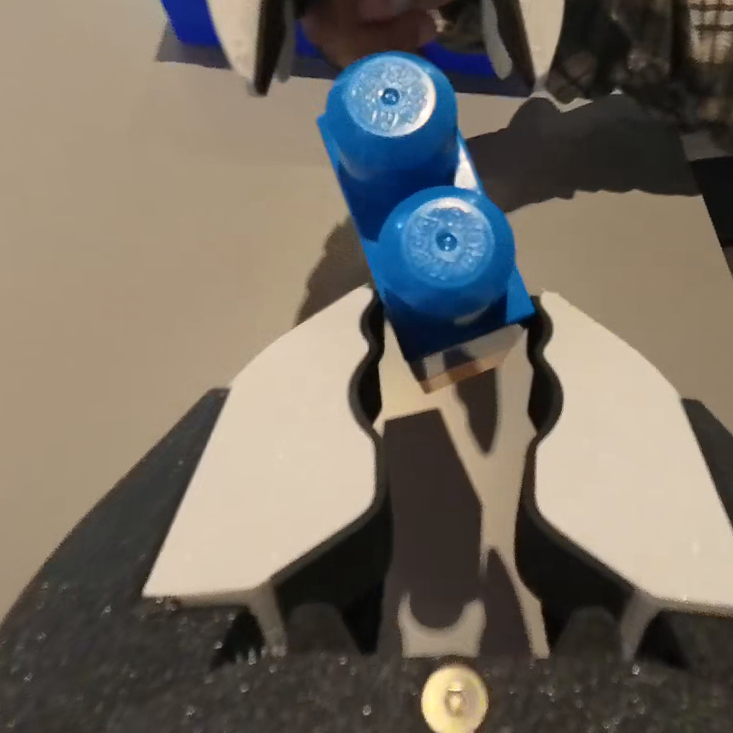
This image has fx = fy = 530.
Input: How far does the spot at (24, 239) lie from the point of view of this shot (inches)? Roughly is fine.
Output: Around 14 inches.
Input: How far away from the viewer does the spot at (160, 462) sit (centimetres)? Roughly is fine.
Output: Around 9 centimetres.
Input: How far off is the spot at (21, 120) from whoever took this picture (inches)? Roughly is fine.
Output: Around 16 inches.
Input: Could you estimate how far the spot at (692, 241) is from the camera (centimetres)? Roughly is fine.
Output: Around 34 centimetres.
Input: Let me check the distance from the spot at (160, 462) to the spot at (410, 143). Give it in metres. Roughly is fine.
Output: Around 0.07 metres.
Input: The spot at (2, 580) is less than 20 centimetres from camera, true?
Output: No.
